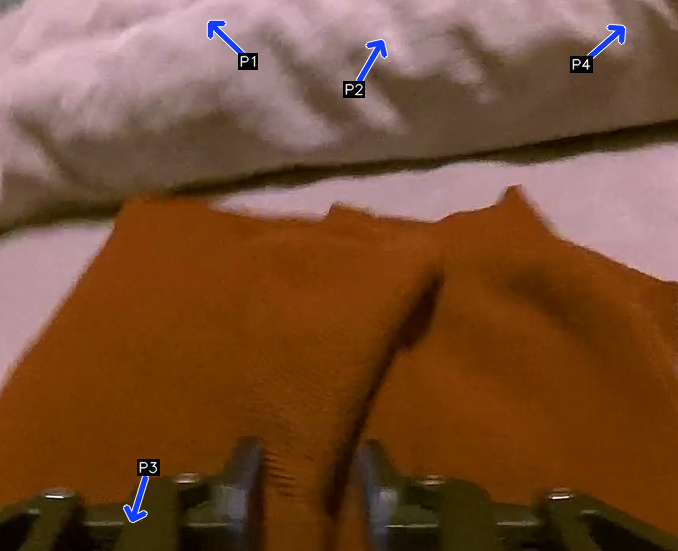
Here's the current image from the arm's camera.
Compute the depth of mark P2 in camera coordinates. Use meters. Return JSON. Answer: {"value_m": 0.346}
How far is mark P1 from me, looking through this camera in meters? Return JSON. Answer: {"value_m": 0.380}
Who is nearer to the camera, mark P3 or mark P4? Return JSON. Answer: {"value": "mark P3"}
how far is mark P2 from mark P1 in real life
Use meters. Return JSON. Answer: {"value_m": 0.124}
